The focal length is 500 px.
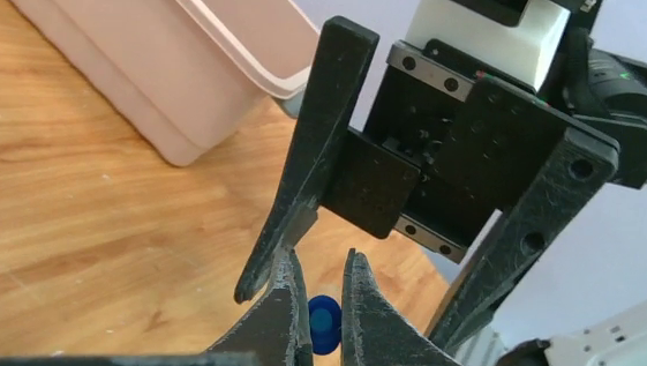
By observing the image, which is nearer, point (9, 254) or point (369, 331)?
point (369, 331)

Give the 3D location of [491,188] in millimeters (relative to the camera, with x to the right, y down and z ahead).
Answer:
(72, 3, 210)

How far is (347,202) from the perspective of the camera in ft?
0.83

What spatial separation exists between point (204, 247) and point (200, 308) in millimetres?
63

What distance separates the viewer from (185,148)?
462 millimetres

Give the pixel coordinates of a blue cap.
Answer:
(325, 325)

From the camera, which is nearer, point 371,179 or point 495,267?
point 495,267

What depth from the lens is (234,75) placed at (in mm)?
406

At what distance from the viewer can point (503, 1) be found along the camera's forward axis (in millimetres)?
177

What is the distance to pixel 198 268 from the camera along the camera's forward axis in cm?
42.3

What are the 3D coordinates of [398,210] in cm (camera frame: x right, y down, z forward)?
(3.6, 1.4, 24.1)

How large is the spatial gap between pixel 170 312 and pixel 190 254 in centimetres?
6.4

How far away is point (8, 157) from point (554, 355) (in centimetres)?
49.4

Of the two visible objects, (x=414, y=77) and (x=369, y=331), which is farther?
(x=414, y=77)

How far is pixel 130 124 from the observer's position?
1.549ft

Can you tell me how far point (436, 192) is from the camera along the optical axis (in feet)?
0.78

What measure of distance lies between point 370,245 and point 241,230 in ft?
0.77

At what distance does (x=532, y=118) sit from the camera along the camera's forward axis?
190mm
